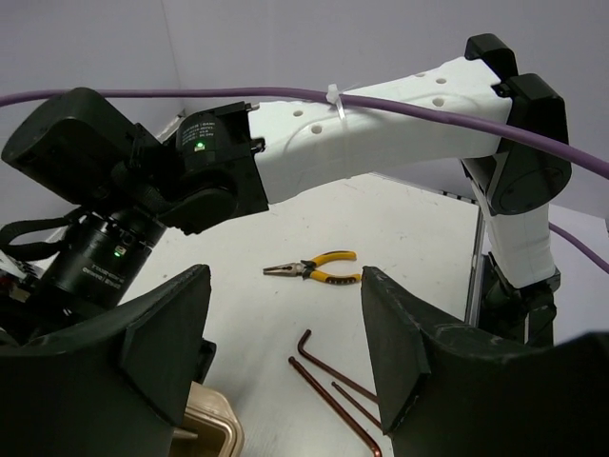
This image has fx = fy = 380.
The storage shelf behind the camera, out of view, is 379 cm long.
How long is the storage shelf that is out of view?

The storage shelf is 379 cm long.

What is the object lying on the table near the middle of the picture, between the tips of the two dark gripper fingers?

It is a pair of pliers with yellow and black handles.

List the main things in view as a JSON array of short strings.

["robot arm", "purple cable", "cable tie", "pliers", "hex keys", "tan container", "white table", "black gripper fingers"]

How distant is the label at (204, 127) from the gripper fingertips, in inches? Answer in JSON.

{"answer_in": 6.5}

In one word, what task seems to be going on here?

Sorting

